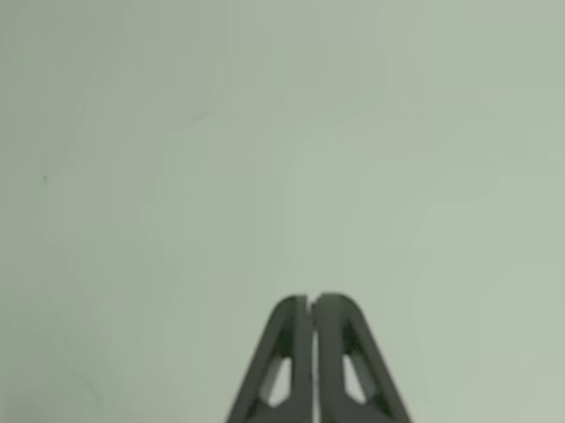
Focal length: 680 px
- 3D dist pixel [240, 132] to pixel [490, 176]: 10.7 inches
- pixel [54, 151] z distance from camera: 29.2 inches
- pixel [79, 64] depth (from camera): 27.7 inches
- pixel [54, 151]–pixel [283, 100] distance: 10.0 inches
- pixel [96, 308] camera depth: 32.2 inches
